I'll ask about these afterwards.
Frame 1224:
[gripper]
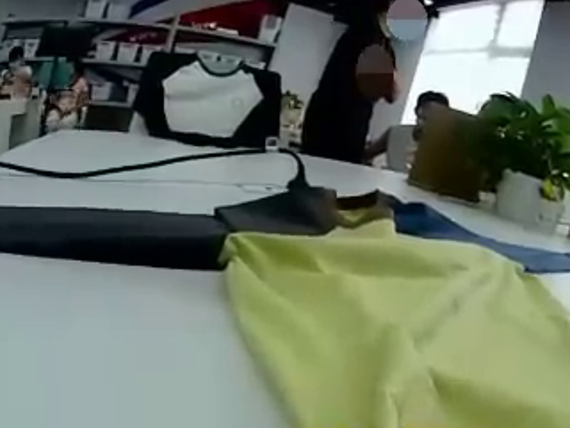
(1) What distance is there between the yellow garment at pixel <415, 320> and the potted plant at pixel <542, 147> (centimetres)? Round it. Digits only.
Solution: 83
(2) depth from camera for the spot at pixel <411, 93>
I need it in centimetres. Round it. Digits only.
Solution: 419
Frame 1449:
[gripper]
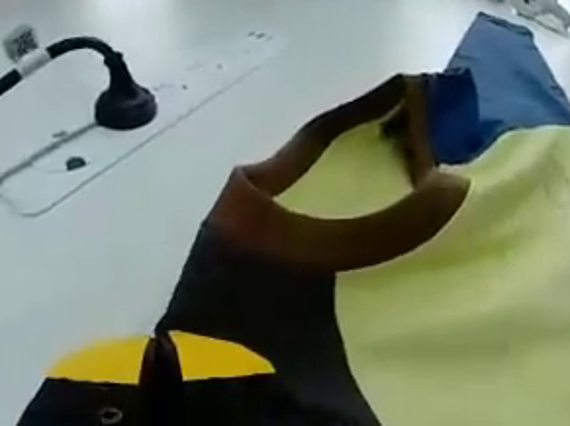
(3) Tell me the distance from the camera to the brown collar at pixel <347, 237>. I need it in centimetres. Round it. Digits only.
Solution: 16
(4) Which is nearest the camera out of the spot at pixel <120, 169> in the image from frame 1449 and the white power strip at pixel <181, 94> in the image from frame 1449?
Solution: spot at pixel <120, 169> in the image from frame 1449
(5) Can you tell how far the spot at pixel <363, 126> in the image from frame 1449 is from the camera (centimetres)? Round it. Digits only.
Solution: 22
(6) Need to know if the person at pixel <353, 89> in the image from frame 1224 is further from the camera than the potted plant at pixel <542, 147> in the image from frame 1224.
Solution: Yep.
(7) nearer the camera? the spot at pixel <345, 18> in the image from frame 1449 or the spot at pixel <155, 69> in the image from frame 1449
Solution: spot at pixel <155, 69> in the image from frame 1449
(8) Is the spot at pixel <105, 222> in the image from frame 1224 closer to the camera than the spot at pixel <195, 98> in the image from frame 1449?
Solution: Nope.
